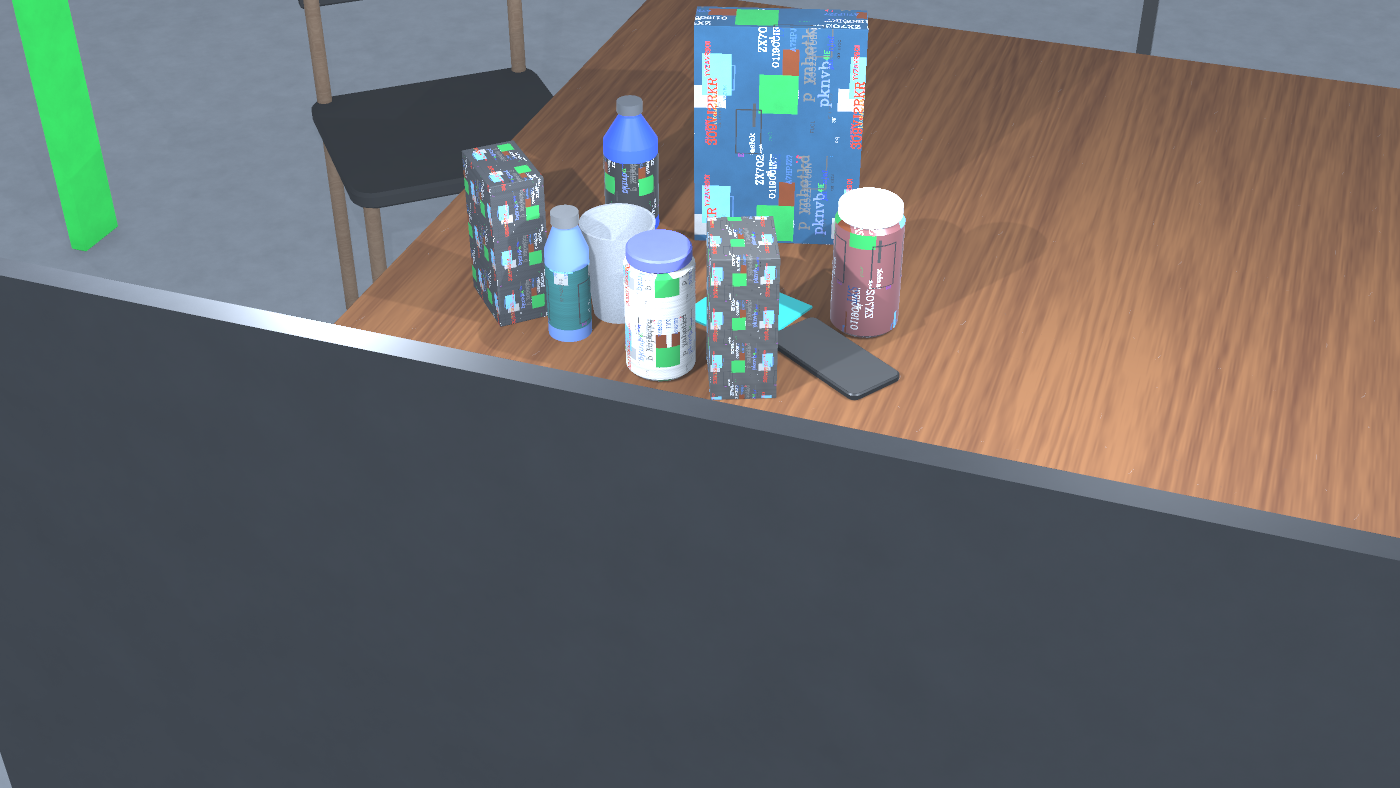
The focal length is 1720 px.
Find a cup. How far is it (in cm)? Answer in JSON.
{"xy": [610, 253], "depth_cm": 184.2}
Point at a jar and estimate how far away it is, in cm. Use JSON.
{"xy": [867, 262], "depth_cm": 182.1}
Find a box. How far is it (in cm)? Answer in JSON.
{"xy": [506, 231], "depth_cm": 183.7}
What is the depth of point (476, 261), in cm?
192.8
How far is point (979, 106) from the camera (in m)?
2.355
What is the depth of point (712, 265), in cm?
169.2
